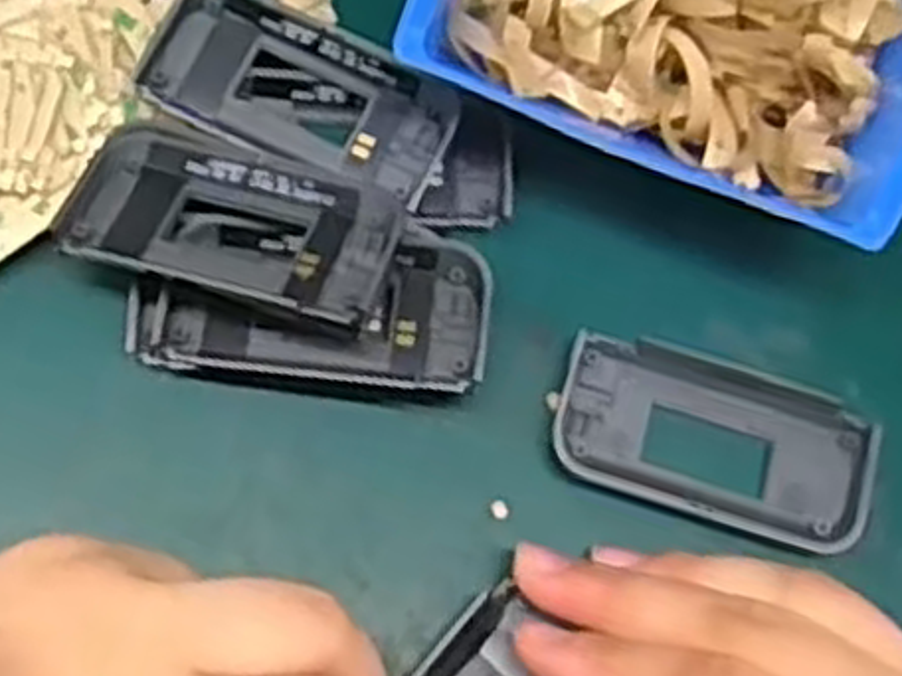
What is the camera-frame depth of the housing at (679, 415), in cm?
33.3
